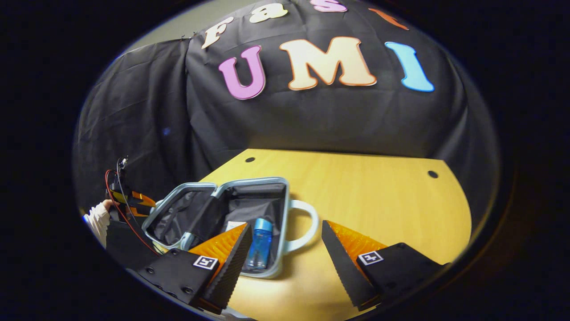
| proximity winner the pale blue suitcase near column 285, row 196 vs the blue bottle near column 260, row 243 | The blue bottle. |
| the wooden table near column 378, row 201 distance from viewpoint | 332 millimetres. |
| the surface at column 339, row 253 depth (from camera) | 84 millimetres. |
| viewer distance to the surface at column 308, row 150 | 689 millimetres. |
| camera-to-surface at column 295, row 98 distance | 556 millimetres. |
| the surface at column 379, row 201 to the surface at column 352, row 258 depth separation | 262 millimetres. |
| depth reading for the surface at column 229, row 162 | 732 millimetres. |
